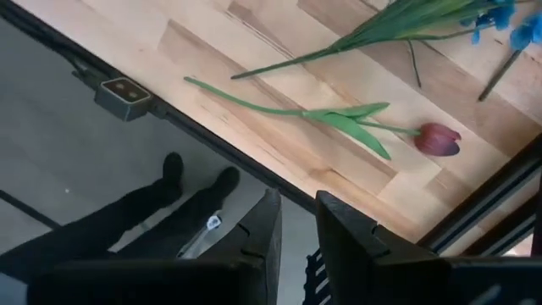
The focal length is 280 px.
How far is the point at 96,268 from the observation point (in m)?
0.035

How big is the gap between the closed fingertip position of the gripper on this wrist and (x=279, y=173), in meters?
0.261

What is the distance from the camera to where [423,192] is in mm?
346

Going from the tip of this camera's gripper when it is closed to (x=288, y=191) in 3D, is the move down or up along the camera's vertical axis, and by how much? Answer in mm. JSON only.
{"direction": "down", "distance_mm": 33}

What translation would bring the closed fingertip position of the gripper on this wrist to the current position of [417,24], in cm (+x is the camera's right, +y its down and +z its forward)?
(12.2, -13.9, 14.5)

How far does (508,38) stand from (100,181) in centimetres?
161.5

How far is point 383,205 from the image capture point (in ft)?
1.187

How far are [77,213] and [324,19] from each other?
1.727m

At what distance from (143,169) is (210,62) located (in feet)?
3.801

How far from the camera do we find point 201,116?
36.0 cm

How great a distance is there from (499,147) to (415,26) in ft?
0.586

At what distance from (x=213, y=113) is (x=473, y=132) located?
312 millimetres

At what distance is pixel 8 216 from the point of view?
1602 millimetres

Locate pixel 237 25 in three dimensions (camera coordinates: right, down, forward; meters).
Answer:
(-0.045, -0.146, 0.312)

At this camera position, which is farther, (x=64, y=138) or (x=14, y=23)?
(x=64, y=138)

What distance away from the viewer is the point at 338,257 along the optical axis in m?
0.080

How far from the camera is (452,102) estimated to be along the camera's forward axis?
303mm

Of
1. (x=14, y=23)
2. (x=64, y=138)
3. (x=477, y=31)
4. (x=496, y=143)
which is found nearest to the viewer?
(x=477, y=31)

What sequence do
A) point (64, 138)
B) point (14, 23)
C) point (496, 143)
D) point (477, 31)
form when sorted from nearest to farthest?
point (477, 31), point (496, 143), point (14, 23), point (64, 138)

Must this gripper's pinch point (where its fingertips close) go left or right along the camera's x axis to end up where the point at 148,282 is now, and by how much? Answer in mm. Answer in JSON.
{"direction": "left", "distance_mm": 27}

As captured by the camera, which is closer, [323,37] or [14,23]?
[323,37]

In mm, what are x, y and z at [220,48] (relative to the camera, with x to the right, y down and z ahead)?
(-66, -125, 325)

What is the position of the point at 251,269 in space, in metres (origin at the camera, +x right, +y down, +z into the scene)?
(-0.004, 0.018, 0.043)

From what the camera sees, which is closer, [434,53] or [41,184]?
[434,53]

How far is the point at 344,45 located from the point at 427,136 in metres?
0.135

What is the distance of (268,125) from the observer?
0.349m

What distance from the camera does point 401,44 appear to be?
0.292 metres
